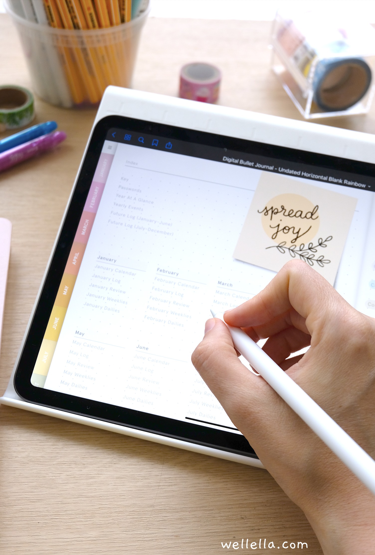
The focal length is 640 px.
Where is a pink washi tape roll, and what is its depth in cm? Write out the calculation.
Location: (200, 82)
Opposite edges: (179, 77), (218, 86)
Size in pixels = sqrt((218 - 179)**2 + (86 - 77)**2) = 40 px
Physical size ~ 3.2 cm
Depth = focal length * physical size / size in pixels = 640 * 3.2 / 40 = 51.2 cm
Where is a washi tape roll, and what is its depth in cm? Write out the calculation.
Location: (340, 83)
Opposite edges: (314, 99), (369, 66)
Size in pixels = sqrt((369 - 314)**2 + (99 - 66)**2) = 64 px
Physical size ~ 5.1 cm
Depth = focal length * physical size / size in pixels = 640 * 5.1 / 64 = 51.0 cm
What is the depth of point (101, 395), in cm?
36.7
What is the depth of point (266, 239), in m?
0.394
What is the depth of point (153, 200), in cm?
40.7
